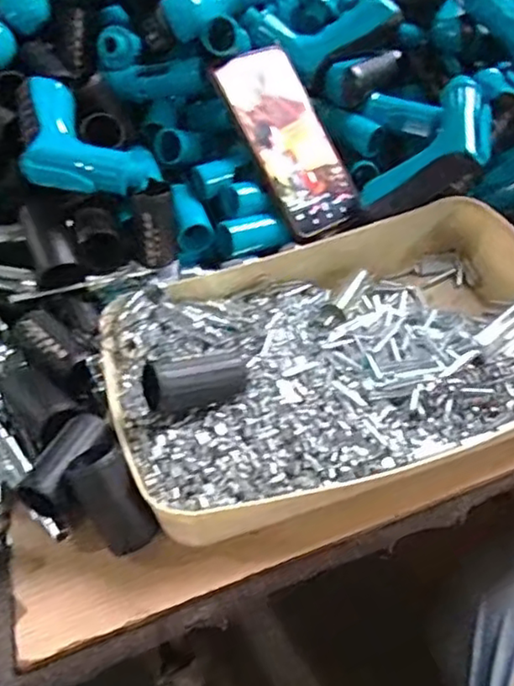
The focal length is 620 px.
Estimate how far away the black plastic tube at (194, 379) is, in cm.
39.7
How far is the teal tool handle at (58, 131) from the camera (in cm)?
49.1
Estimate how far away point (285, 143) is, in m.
0.54
